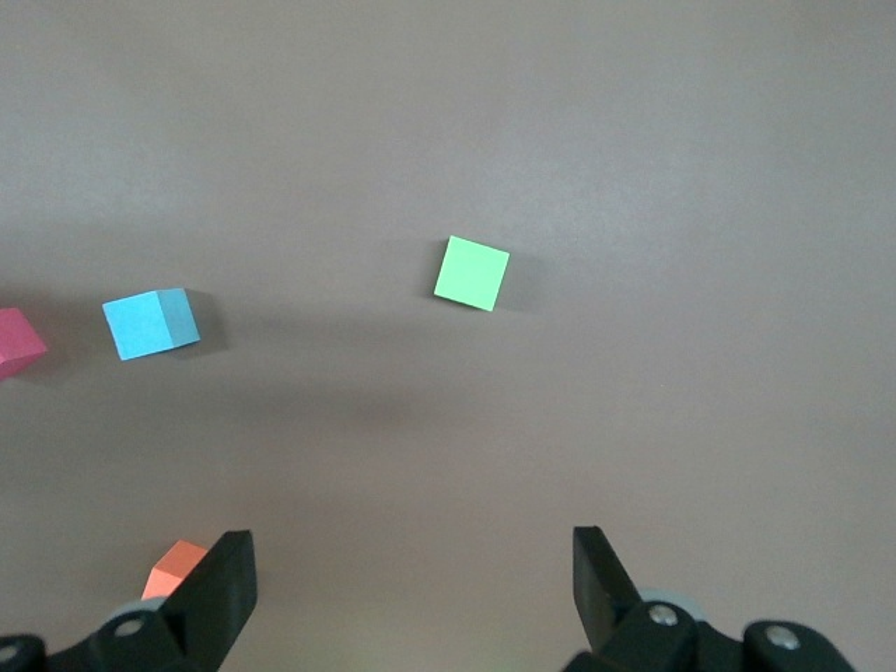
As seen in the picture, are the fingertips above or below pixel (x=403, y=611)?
above

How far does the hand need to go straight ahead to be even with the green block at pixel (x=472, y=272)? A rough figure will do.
38 centimeters

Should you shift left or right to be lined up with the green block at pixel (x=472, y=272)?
right

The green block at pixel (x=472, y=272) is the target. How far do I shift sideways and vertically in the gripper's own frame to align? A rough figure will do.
right by 4 centimeters; up by 8 centimeters

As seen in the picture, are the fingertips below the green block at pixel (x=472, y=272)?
yes

